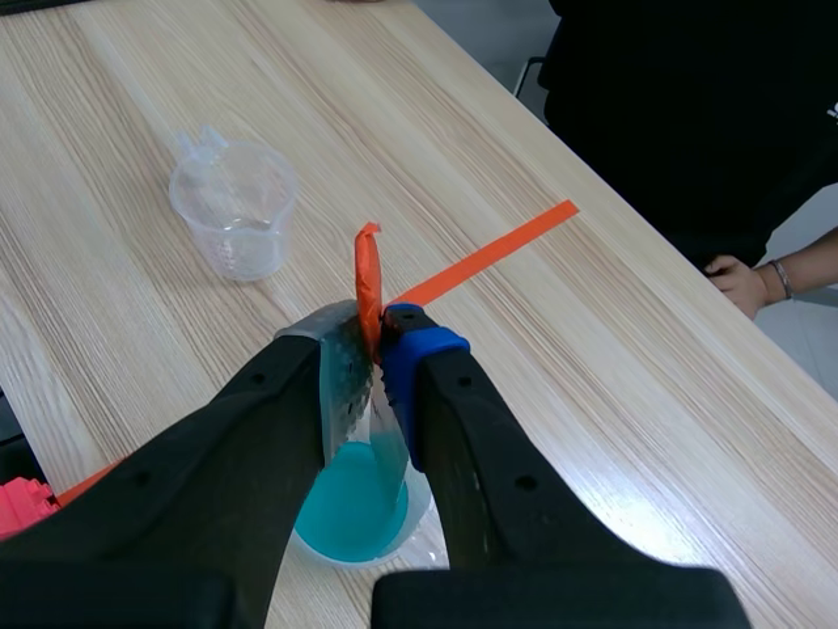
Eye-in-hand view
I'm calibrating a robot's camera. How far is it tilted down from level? Approximately 61 degrees.
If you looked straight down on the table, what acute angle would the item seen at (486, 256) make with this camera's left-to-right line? Approximately 37 degrees.
